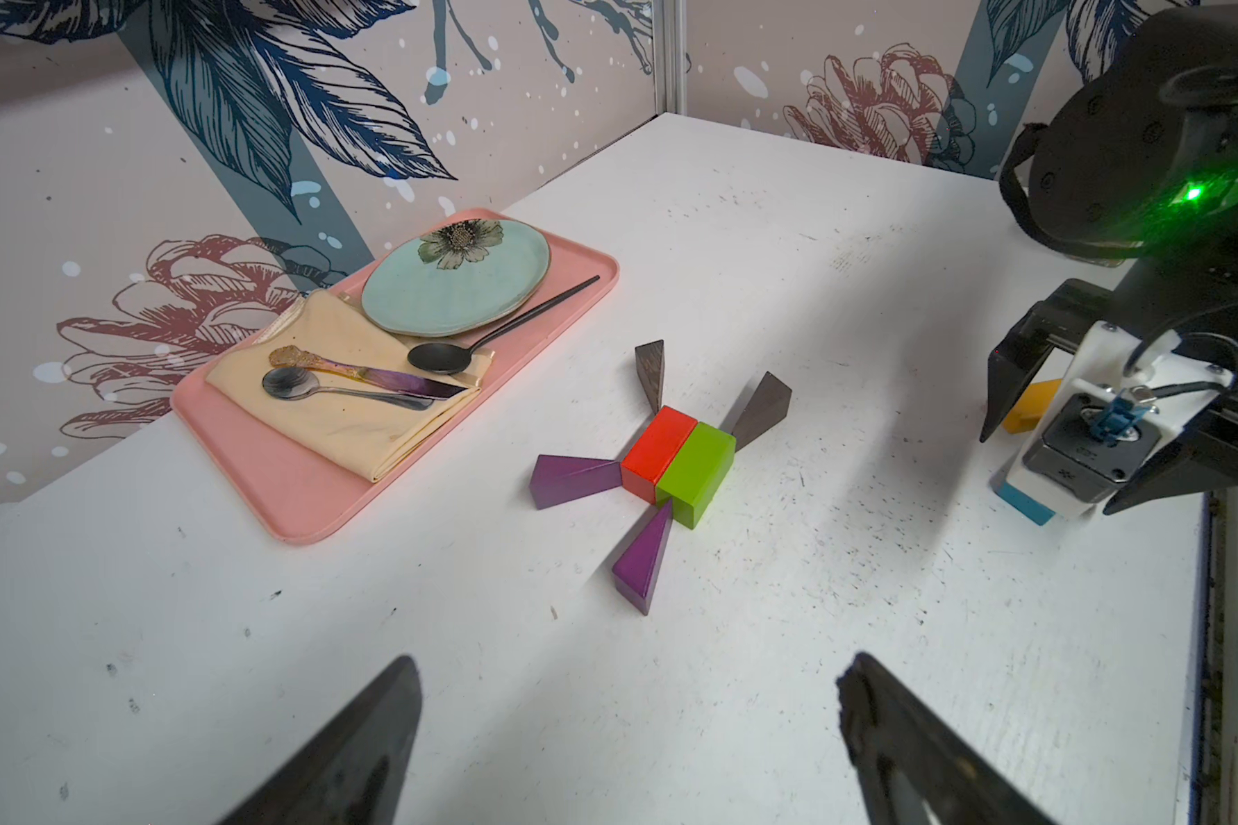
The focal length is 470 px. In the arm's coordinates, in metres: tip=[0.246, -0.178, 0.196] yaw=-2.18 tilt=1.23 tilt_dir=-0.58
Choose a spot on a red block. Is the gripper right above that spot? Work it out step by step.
Red block: pixel (662, 441)
Going straight down, the gripper lands at: (669, 794)
Offset right in the picture ≈ 0.008 m
Offset up in the picture ≈ 0.182 m
Picture right, in the arm's axes = (cos(yaw), sin(yaw)) = (cos(-2.18), sin(-2.18)) = (-0.572, -0.820)
Picture up, in the arm's axes = (-sin(yaw), cos(yaw)) = (0.820, -0.572)
Move = offset right * picture right + offset up * picture up = 0.008 * (-0.572, -0.820) + 0.182 * (0.820, -0.572) = (0.145, -0.111) m
Target = tip + move = (0.246, -0.178) + (0.145, -0.111) = (0.391, -0.289) m
Length of the move = sqrt(0.145^2 + (-0.111)^2) = 0.183 m
Lined up (within 0.02 m)? 0.183 >= 0.02, so no
